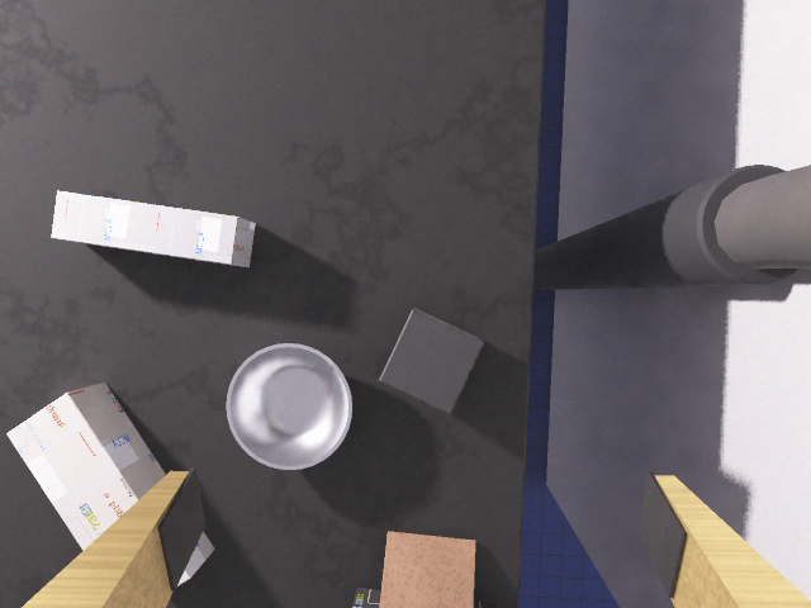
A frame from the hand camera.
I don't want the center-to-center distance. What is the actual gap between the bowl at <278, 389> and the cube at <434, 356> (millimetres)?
26

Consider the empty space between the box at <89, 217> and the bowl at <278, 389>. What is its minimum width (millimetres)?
65

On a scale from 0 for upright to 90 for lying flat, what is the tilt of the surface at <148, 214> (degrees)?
90

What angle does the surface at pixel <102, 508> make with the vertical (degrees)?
90

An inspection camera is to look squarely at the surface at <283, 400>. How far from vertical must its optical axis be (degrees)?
0

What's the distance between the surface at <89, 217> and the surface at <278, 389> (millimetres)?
191

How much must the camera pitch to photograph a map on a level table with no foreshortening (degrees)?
3

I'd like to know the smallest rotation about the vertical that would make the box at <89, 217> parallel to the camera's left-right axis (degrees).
8

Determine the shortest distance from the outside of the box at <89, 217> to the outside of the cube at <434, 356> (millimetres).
134

